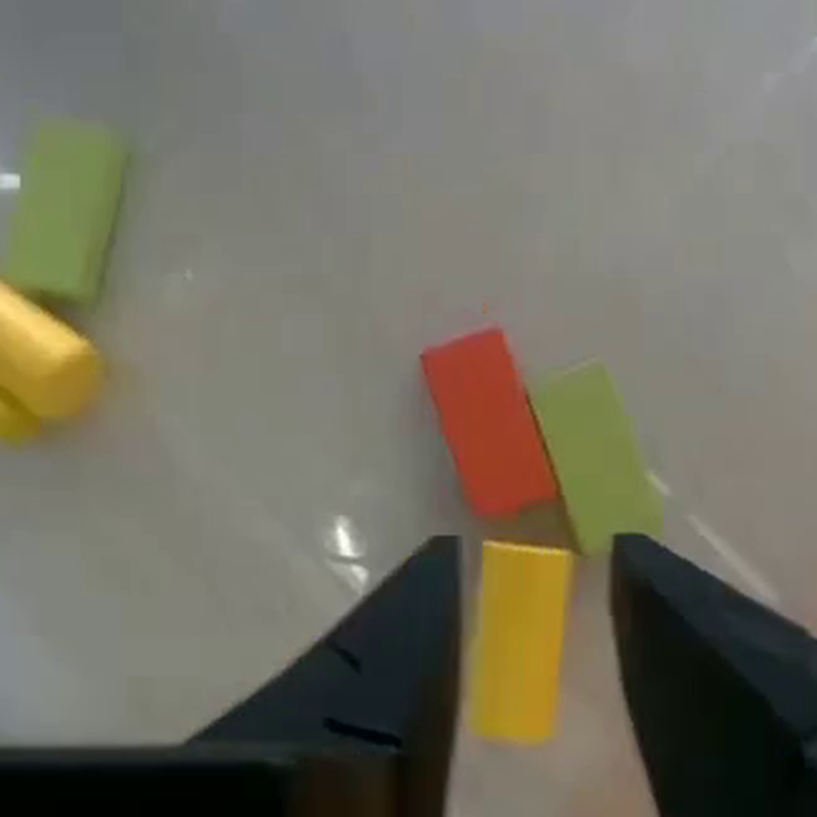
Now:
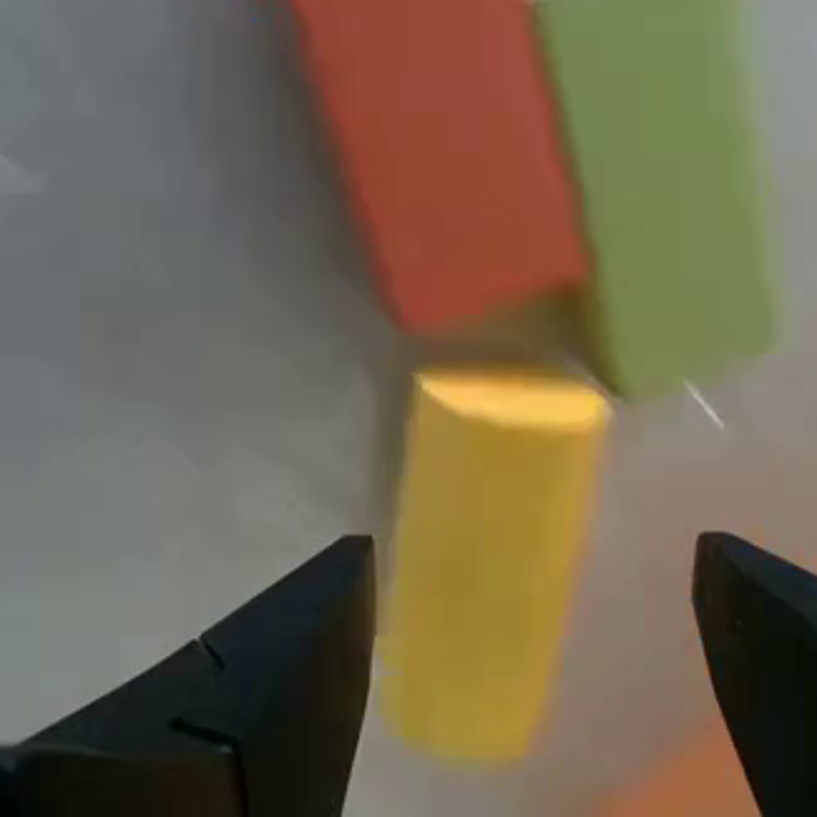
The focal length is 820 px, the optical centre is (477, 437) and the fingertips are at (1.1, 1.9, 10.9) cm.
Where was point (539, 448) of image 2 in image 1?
[534, 561]
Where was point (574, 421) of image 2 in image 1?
[554, 553]
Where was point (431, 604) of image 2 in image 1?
[491, 660]
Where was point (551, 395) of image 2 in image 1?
[547, 551]
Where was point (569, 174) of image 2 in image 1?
[548, 453]
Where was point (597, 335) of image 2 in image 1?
[569, 526]
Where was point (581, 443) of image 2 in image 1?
[557, 560]
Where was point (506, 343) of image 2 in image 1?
[532, 534]
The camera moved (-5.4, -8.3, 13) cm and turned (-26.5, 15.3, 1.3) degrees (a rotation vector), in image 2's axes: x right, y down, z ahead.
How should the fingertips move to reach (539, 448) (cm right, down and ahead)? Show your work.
Match in image 1: (534, 561)
Lens distortion: small
With the camera's turn undone = (534, 561) rotated by (26.5, -15.3, -1.3) degrees = (305, 170)
Parallax in y = 170 - 448 = -278 px
Pixels from centre = 170 - 437 = -267 px
Depth = (focal length · move down - pixels from centre · move ahead) / parallax = (820 · (-8.3) - (-267) · 13) / (-278) = (-6806 - (-3471)) / (-278) = -3335 / (-278) = 12.0 cm
Right of the camera = (x - centre x) · depth / focal length = (539 - 477) · 12.0 / 820 = 0.9 cm
Down from the camera = (y - centre y) · depth / focal length = (448 - 437) · 12.0 / 820 = 0.2 cm
Offset = (right, down, depth) - fingertips = (0.9, 0.2, 12.0) - (1.1, 1.9, 10.9) = (-0.2, -1.7, 1.1) cm
Would closing now pinch that exact spot? no
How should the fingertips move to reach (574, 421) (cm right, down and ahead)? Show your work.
Match in image 1: (554, 553)
Lens distortion: small
With the camera's turn undone = (554, 553) rotated by (26.5, -15.3, -1.3) degrees = (326, 161)
Parallax in y = 161 - 421 = -260 px
Pixels from centre = 161 - 437 = -276 px
Depth = (focal length · move down - pixels from centre · move ahead) / parallax = (820 · (-8.3) - (-276) · 13) / (-260) = (-6806 - (-3588)) / (-260) = -3218 / (-260) = 12.4 cm
Right of the camera = (x - centre x) · depth / focal length = (574 - 477) · 12.4 / 820 = 1.5 cm
Down from the camera = (y - centre y) · depth / focal length = (421 - 437) · 12.4 / 820 = -0.2 cm
Offset = (right, down, depth) - fingertips = (1.5, -0.2, 12.4) - (1.1, 1.9, 10.9) = (0.4, -2.1, 1.5) cm
Would closing now pinch that exact spot? no
